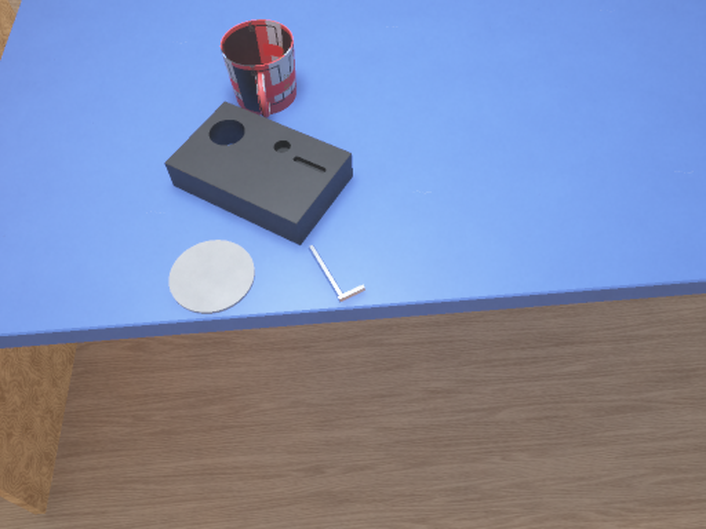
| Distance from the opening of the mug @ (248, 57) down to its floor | 78mm |
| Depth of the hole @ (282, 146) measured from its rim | 13mm |
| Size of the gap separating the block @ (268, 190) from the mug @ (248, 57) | 6mm |
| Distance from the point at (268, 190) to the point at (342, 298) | 147mm |
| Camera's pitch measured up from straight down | 34° |
